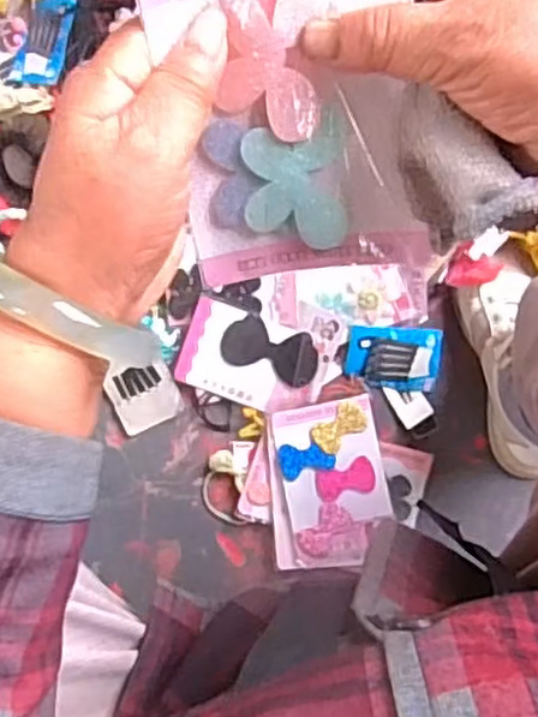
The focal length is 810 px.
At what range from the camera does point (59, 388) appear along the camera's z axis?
27.0cm

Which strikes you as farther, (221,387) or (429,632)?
(221,387)

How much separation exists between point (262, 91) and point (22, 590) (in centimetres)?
19.3

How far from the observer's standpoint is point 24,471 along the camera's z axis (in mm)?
264

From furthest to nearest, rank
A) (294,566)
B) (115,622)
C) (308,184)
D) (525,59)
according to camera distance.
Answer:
(294,566) > (115,622) > (308,184) > (525,59)

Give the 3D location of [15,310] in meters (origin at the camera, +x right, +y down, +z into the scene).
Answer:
(-0.083, -0.016, 0.264)

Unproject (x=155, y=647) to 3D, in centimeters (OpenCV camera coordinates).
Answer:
(-5.7, 14.4, 40.9)

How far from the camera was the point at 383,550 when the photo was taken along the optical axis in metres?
0.398

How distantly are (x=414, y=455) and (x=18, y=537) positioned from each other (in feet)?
1.862

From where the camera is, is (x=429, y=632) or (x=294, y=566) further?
(x=294, y=566)

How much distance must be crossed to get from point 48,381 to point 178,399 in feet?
1.706

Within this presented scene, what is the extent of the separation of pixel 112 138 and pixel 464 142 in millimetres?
118

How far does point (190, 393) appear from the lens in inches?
30.84

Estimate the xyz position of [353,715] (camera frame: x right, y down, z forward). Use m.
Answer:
(0.026, 0.108, 0.248)

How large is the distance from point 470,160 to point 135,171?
0.369 ft

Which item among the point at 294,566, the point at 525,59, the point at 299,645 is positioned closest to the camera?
the point at 525,59

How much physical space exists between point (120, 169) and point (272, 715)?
0.575 feet

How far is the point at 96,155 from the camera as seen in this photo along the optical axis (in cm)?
24.9

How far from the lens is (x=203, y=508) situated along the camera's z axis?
79.4 centimetres

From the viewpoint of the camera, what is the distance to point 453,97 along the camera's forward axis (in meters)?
0.272

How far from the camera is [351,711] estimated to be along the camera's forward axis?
0.249m

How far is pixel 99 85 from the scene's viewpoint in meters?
0.260
